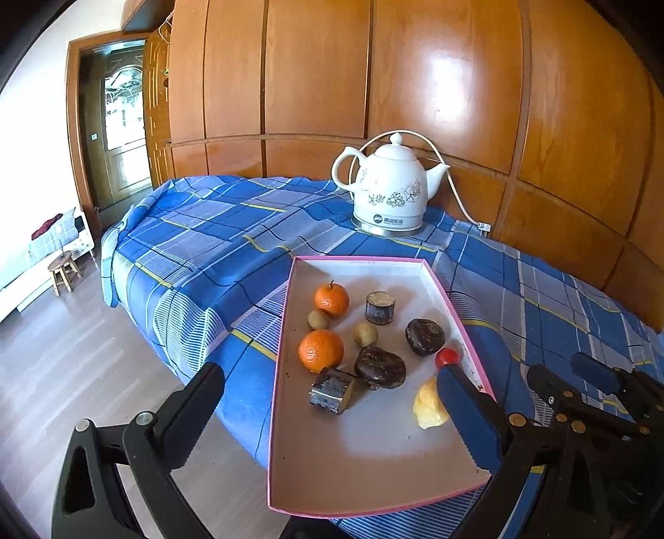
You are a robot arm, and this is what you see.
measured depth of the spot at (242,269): 34.2cm
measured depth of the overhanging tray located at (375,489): 14.7cm
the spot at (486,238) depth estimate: 51.4cm
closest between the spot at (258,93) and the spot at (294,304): the spot at (294,304)
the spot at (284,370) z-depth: 23.2cm
